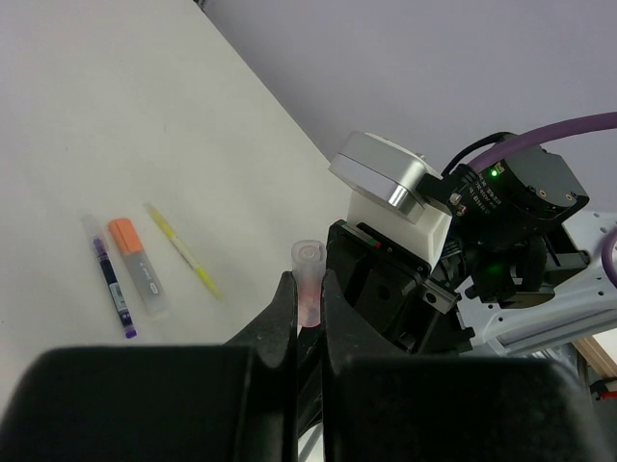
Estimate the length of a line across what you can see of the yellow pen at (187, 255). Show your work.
Physical span ≈ 14.9 cm
Endpoints: (146, 203), (221, 298)
Apparent span = sqrt((221 - 146)^2 + (298 - 203)^2) = 121 px
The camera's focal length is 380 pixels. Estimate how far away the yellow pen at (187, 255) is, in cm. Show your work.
Depth = focal length * physical span / apparent span = 380 * 14.9 / 121 = 46.8 cm
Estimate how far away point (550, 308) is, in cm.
42.7
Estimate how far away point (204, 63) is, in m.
0.68
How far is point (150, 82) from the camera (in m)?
0.57
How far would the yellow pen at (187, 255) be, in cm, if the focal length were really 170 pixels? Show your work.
Depth = focal length * physical span / apparent span = 170 * 14.9 / 121 = 20.9 cm
